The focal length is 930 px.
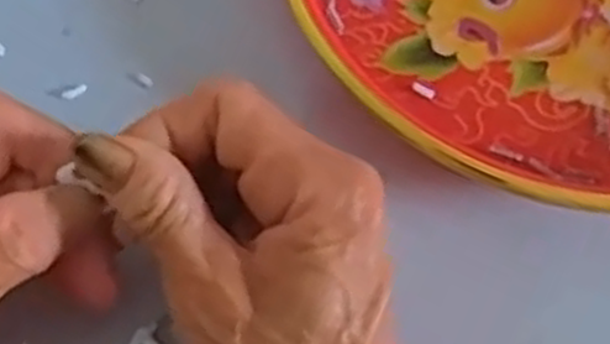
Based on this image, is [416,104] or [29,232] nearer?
[29,232]

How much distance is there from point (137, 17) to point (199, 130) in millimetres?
101

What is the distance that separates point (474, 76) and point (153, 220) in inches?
5.71

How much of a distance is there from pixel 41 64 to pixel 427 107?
140mm

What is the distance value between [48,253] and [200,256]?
4.3 cm

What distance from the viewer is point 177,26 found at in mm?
339

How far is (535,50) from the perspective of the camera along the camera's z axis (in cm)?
34.2

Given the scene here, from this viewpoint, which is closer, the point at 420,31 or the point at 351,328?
the point at 351,328

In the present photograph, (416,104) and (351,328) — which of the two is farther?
(416,104)

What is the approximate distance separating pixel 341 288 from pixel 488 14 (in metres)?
0.15

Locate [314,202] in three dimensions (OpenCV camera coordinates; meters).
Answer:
(0.002, 0.008, 0.243)

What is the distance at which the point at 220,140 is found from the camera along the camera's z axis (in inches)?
9.98

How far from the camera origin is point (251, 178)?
25.0 cm

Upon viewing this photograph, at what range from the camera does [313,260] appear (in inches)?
9.38

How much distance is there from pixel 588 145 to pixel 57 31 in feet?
0.63

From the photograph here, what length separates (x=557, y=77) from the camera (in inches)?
13.32

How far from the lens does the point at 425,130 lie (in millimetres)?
328

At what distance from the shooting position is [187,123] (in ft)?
0.84

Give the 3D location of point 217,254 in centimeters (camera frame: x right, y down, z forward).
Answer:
(-2.3, 2.1, 24.3)

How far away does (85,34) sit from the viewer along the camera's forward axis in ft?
1.10

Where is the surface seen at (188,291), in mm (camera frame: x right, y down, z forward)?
(-30, 30, 239)
